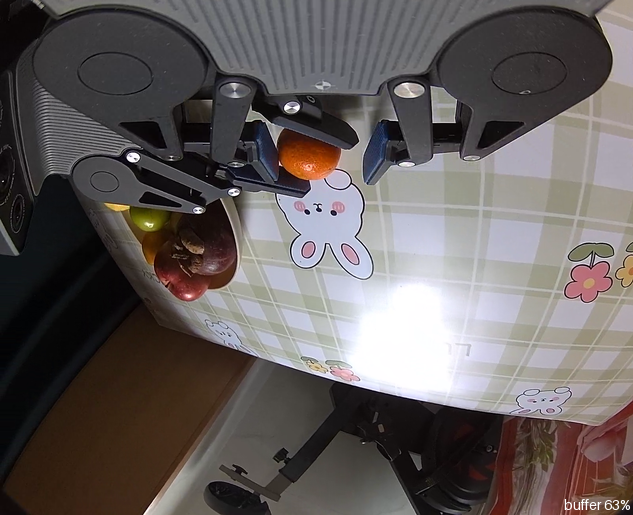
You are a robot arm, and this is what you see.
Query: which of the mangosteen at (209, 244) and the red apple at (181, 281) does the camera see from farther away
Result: It would be the red apple.
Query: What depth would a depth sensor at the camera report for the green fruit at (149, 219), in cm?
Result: Estimated at 23.8 cm.
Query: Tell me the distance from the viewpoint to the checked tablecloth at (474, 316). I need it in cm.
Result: The camera is 20.6 cm from the checked tablecloth at (474, 316).
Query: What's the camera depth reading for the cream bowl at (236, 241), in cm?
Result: It's 22.6 cm away.
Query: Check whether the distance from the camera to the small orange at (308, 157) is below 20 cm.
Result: Yes
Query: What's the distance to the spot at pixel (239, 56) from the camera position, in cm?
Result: The spot at pixel (239, 56) sits about 4.8 cm away.
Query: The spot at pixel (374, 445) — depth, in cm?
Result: Approximately 102.2 cm.
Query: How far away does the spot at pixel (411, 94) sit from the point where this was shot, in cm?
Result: Looks like 6.1 cm.
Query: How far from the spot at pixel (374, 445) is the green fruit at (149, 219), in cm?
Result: Approximately 121.3 cm.
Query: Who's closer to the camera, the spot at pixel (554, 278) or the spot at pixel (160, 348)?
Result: The spot at pixel (554, 278) is closer.
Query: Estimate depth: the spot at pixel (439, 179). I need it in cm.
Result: I'd estimate 15.7 cm.
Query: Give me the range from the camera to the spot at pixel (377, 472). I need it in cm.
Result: That's 93.7 cm.
